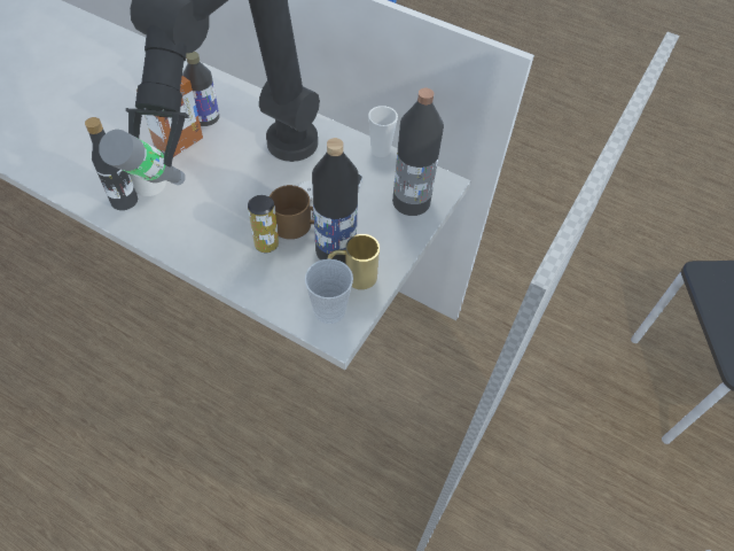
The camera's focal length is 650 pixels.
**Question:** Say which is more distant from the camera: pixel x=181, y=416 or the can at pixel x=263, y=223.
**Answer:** pixel x=181, y=416

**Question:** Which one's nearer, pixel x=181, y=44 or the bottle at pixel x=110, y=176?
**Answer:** pixel x=181, y=44

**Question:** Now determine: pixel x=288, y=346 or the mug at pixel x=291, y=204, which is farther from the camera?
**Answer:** pixel x=288, y=346

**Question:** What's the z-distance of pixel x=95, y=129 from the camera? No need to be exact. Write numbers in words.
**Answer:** one hundred twenty-eight centimetres

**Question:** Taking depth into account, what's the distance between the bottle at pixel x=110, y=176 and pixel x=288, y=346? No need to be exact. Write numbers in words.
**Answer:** one hundred eleven centimetres

